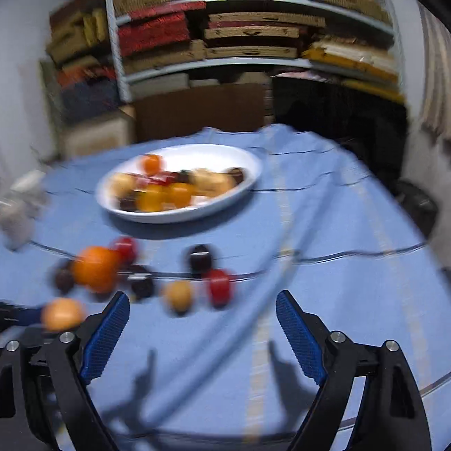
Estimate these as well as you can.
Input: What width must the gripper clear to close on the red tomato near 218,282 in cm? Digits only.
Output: 1.9
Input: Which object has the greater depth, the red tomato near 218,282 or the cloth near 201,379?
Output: red tomato
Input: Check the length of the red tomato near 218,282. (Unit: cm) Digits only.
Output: 3.1
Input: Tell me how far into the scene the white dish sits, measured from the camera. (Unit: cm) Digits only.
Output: 39.3
